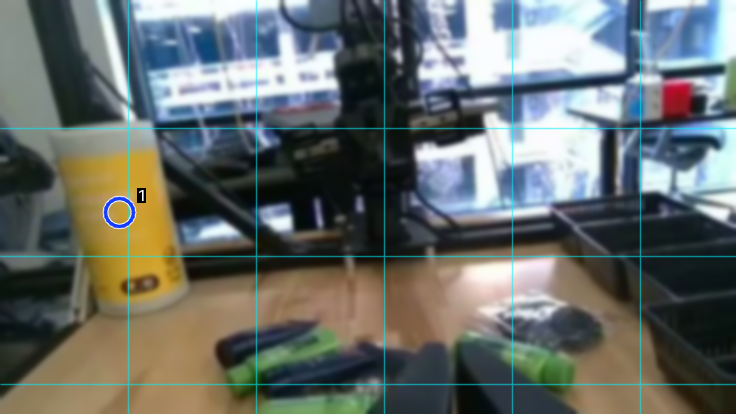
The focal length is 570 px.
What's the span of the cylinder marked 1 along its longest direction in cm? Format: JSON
{"answer_cm": 21.2}
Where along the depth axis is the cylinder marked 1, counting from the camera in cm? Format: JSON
{"answer_cm": 61.2}
